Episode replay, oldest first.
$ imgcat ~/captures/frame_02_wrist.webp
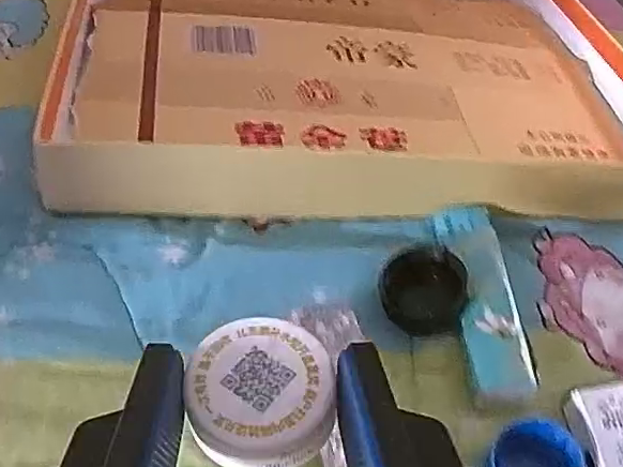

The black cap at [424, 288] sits 21.3 centimetres from the camera.
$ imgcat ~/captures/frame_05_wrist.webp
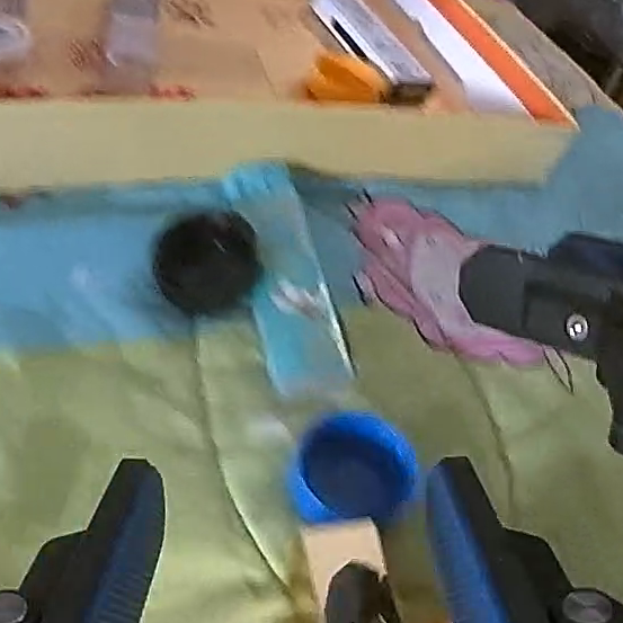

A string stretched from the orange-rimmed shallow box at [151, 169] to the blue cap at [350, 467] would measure 11.0 centimetres.
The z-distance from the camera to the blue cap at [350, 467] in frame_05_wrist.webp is 16.8 centimetres.
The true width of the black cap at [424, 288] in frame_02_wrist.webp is 3.1 centimetres.
